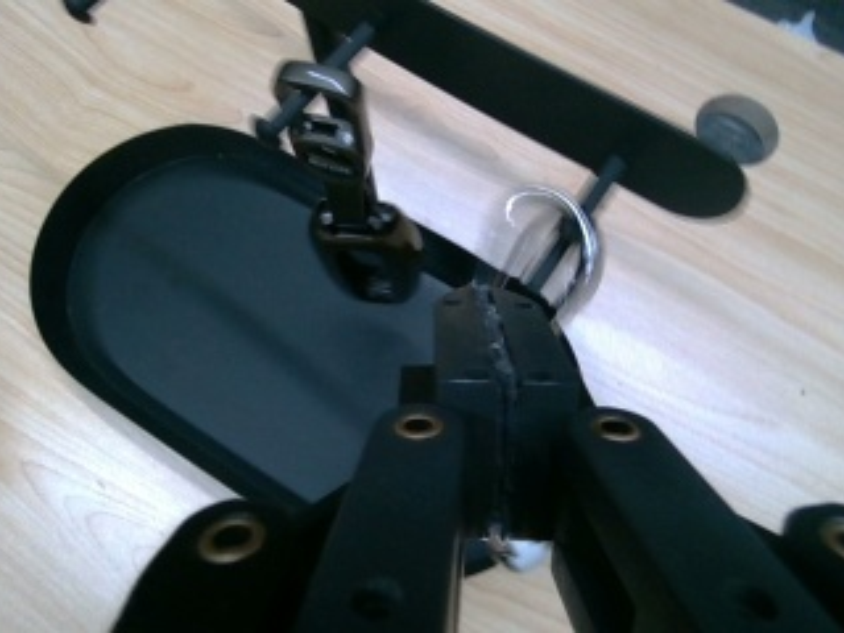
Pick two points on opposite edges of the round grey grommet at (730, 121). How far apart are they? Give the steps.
Actual span ~ 4.7 cm
Opposite edges: (705, 106), (774, 150)
Apparent span = sqrt((774 - 705)**2 + (150 - 106)**2) = 82 px
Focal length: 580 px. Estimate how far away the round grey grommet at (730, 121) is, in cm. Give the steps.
Depth = focal length * actual span / apparent span = 580 * 4.7 / 82 = 33.2 cm
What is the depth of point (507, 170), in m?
0.335
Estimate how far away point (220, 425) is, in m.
0.295
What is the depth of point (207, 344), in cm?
30.6
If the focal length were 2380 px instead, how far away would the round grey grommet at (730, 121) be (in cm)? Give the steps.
Depth = focal length * actual span / apparent span = 2380 * 4.7 / 82 = 136.4 cm
